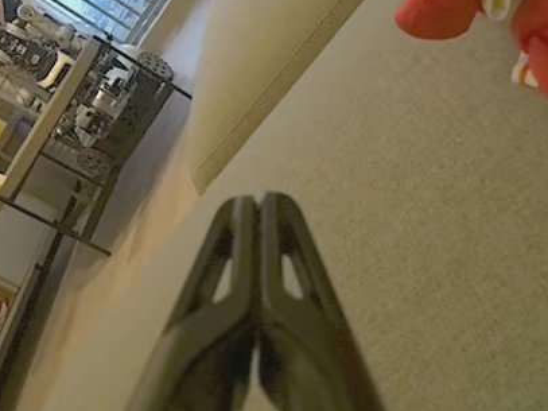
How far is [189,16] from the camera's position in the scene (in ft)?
12.672

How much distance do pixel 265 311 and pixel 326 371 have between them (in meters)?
0.012

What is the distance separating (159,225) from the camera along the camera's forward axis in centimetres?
212.7

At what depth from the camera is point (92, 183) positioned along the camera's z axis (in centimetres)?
327.6

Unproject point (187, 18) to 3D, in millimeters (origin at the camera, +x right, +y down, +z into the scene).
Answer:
(-527, -1144, 3972)

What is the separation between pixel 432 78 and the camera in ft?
1.017

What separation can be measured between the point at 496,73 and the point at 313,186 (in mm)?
121

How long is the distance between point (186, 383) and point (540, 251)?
0.563 feet

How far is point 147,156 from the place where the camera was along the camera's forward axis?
9.205ft

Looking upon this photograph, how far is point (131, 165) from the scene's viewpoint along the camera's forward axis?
2.987 m

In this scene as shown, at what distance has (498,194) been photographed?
0.790 ft

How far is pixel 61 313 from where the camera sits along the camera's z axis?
264.7 centimetres

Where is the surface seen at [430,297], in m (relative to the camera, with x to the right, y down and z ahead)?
(0.057, 0.033, 0.248)

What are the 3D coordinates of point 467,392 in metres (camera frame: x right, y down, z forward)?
(0.061, 0.059, 0.217)

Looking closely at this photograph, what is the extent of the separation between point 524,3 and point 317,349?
0.197m

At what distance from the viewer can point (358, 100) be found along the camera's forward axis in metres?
0.367
